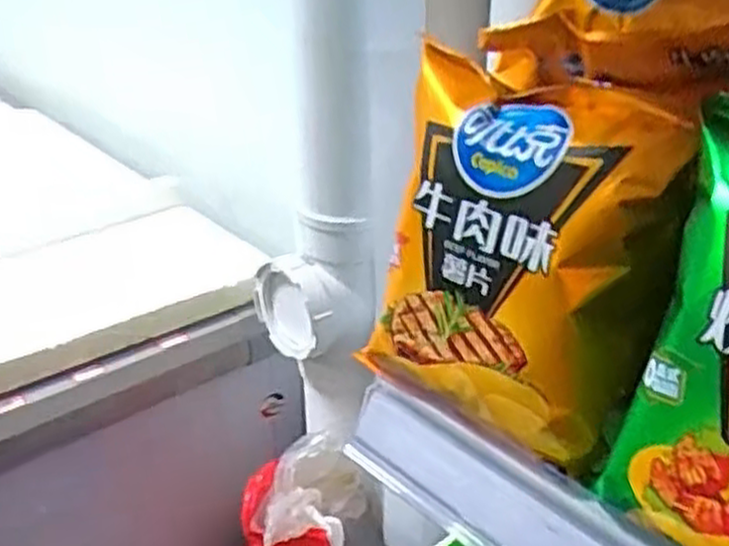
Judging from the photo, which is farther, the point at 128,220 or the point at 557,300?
the point at 128,220

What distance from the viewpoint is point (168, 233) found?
125.7 centimetres

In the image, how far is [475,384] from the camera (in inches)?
14.26

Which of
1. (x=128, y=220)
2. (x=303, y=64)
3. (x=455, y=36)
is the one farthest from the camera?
(x=128, y=220)

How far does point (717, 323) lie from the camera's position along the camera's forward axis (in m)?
0.278

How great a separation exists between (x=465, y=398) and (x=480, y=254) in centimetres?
7.2

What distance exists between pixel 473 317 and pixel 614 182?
3.41 inches

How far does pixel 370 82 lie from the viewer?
2.657ft

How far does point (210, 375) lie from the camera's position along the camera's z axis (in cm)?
102.3

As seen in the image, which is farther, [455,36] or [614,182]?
[455,36]

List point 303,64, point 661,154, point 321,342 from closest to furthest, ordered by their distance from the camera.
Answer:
point 661,154, point 303,64, point 321,342

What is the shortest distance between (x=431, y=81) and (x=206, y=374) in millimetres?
703

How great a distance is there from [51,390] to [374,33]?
52.7 centimetres

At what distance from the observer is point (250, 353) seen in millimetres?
1042

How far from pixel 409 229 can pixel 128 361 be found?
64.0cm

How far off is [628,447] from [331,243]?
52.4 cm

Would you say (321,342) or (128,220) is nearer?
(321,342)

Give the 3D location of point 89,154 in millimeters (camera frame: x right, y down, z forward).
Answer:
(-610, -263, 1769)

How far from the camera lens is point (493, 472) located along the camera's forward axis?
0.371 meters

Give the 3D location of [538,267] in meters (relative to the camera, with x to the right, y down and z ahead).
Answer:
(0.073, -0.002, 0.332)

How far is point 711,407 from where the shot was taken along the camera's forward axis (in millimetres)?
285

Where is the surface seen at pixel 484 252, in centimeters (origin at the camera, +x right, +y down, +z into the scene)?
(5.3, -0.9, 34.6)

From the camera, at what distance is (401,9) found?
704 millimetres
